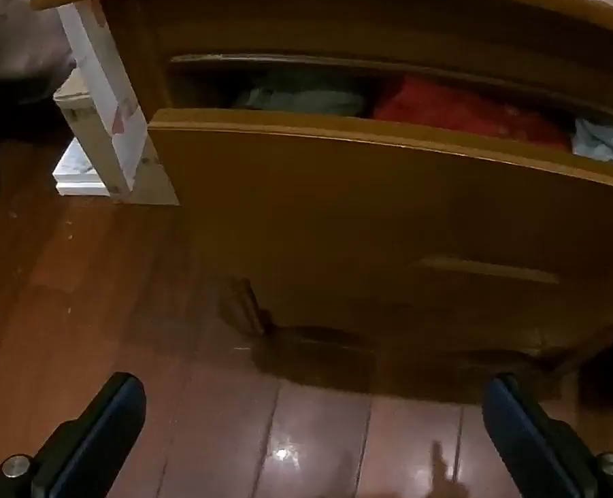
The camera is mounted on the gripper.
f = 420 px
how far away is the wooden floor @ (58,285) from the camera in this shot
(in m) 0.593m
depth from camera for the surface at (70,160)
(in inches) 27.1in
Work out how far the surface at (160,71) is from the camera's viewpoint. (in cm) 22.0cm
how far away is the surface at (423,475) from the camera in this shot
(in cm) 43.5cm
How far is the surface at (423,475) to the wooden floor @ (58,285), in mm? 602mm
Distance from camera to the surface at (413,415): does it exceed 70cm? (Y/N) N
